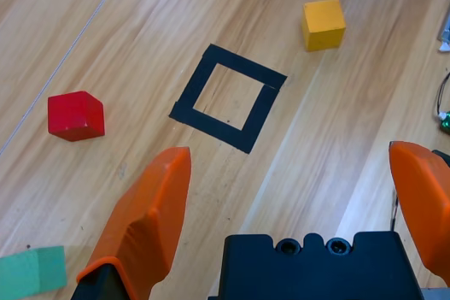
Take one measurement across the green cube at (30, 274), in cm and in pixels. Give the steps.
Actual span ≈ 4.1 cm
Endpoints: (24, 251), (35, 294)
Apparent span = √((35 - 24)² + (294 - 251)²) = 44 px
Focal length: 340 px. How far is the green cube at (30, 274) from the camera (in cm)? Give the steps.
Distance = focal length · actual span / apparent span = 340 · 4.1 / 44 = 31.7 cm
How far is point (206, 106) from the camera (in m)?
0.386
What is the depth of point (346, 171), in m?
0.363
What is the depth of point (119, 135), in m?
0.380
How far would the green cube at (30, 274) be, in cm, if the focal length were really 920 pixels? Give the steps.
Distance = focal length · actual span / apparent span = 920 · 4.1 / 44 = 85.7 cm
